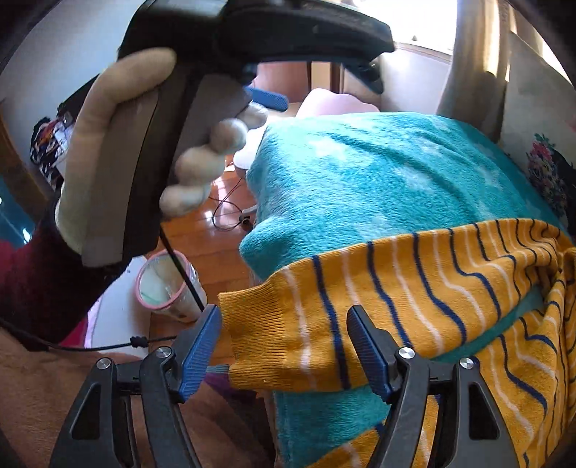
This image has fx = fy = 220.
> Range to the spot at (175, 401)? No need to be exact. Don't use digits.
Fifty-one millimetres
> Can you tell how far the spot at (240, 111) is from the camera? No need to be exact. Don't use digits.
One hundred seventeen millimetres
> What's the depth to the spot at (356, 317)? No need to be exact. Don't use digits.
One hundred millimetres
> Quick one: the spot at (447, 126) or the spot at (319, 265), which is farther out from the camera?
The spot at (447, 126)
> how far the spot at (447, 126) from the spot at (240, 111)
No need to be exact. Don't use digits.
Three hundred ninety-nine millimetres
